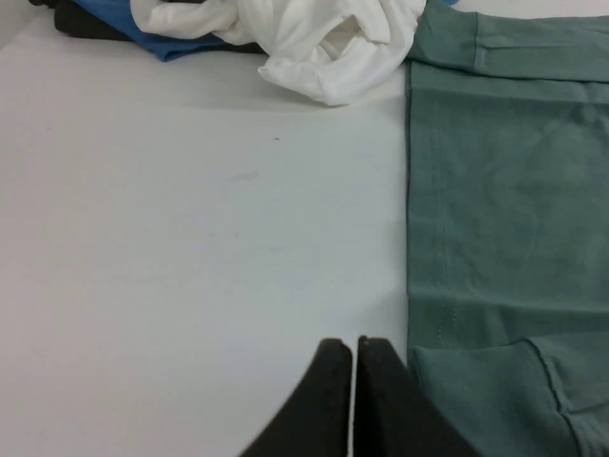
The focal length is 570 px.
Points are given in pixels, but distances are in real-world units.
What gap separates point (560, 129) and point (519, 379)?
0.742 feet

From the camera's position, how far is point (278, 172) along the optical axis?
0.373 meters

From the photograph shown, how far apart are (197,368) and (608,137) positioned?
12.68 inches

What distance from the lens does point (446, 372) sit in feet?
0.827

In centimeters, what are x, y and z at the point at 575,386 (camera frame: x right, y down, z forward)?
(11.9, 7.0, 24.6)

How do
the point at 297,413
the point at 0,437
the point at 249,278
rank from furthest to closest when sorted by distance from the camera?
the point at 249,278, the point at 0,437, the point at 297,413

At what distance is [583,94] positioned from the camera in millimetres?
441

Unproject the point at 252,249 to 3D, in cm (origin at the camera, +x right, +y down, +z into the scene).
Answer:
(-2.8, 1.2, 31.8)

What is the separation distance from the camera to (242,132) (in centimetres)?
40.9

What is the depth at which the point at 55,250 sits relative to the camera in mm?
318

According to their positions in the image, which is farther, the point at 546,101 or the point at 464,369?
the point at 546,101

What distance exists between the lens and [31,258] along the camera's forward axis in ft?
1.030

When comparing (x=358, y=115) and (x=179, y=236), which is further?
(x=358, y=115)

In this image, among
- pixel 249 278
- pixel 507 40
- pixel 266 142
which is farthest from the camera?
pixel 507 40

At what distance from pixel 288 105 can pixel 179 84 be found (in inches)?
3.56

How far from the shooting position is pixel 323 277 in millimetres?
301

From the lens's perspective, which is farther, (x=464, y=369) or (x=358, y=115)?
(x=358, y=115)

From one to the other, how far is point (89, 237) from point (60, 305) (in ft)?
0.160

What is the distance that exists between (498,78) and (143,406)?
0.372 meters

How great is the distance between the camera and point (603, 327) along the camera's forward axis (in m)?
0.270

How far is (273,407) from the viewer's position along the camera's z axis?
0.244 m

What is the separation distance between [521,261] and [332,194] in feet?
0.392

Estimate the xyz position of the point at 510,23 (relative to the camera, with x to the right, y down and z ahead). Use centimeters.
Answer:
(19.4, -19.2, 53.1)
